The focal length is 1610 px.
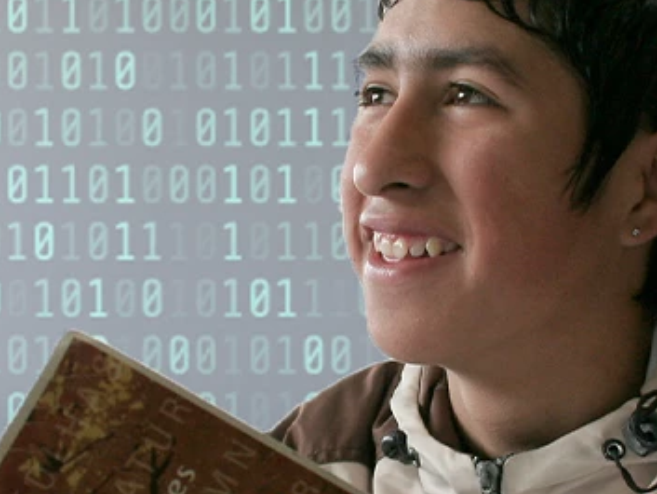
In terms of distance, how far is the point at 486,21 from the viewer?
2.78 feet

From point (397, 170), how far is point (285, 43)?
2617 millimetres

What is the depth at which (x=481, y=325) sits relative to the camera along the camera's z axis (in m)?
0.84

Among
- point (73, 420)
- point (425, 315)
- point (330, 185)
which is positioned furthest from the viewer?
point (330, 185)

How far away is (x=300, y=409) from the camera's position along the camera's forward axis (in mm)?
1004

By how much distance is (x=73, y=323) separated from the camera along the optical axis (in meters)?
3.52

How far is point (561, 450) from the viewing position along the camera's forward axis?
2.70 ft

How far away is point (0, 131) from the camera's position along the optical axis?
11.8 ft

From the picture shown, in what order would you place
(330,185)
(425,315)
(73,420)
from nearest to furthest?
(73,420)
(425,315)
(330,185)

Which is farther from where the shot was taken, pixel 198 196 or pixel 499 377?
pixel 198 196

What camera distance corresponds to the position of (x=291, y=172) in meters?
3.40

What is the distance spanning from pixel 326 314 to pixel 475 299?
8.16 feet

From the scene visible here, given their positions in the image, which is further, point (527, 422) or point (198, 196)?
point (198, 196)

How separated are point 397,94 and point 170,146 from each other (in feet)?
8.67

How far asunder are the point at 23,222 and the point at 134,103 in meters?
0.36

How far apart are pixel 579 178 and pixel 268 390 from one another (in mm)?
2485

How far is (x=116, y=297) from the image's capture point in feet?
11.4

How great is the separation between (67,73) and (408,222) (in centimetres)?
282

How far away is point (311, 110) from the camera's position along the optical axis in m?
3.41

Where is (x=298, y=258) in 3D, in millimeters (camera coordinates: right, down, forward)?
(-61, 24, 3347)

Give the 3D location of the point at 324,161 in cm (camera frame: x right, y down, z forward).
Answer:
(-1, -18, 339)

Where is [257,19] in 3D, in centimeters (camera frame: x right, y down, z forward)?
(-15, -48, 347)

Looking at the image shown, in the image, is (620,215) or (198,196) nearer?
(620,215)
